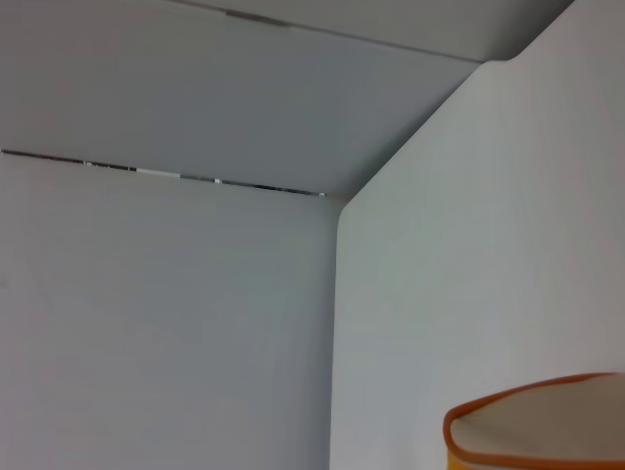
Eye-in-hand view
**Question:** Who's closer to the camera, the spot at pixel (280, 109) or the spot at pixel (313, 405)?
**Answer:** the spot at pixel (280, 109)

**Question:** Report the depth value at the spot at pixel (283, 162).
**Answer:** about 76.1 centimeters

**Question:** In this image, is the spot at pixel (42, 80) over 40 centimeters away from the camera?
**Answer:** yes

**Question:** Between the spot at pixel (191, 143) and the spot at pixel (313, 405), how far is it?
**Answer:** about 37.2 centimeters

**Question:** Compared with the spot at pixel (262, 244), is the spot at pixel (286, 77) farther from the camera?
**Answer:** no

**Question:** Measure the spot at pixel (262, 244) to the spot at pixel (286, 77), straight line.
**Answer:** about 32.9 centimeters

